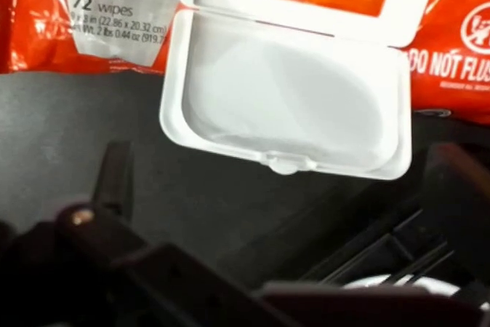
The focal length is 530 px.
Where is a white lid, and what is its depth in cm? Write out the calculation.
Location: (286, 96)
Opposite edges: (183, 2), (406, 43)
Span in pixels = √((406 − 183)² + (43 − 2)²) = 227 px
True span ≈ 10.4 cm
Distance from the camera = focal length × true span ÷ span in pixels = 530 × 10.4 ÷ 227 = 24.3 cm
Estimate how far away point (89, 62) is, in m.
0.248
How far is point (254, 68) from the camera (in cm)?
23.2
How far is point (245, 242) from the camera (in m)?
0.318
